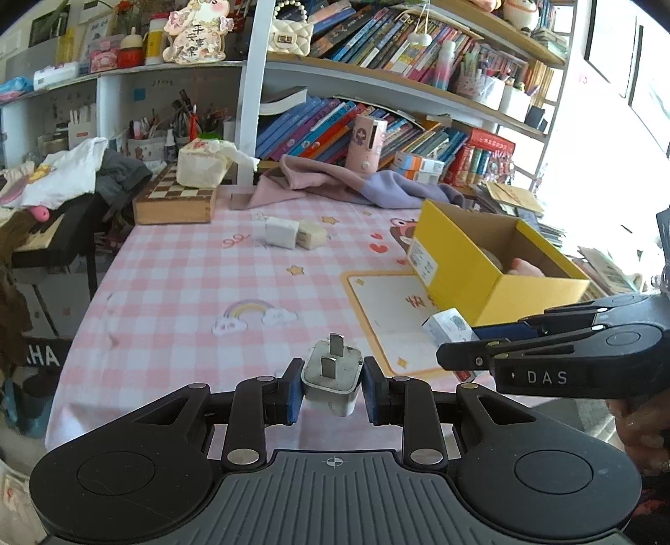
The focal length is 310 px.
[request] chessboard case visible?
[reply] yes
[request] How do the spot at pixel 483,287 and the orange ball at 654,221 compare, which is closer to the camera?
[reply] There isn't an orange ball in this view.
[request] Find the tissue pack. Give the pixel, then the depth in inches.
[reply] 203,166, 20.5 inches
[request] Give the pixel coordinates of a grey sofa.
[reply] This image doesn't seem to have a grey sofa in it.
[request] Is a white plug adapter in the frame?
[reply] yes
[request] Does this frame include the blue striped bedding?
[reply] no
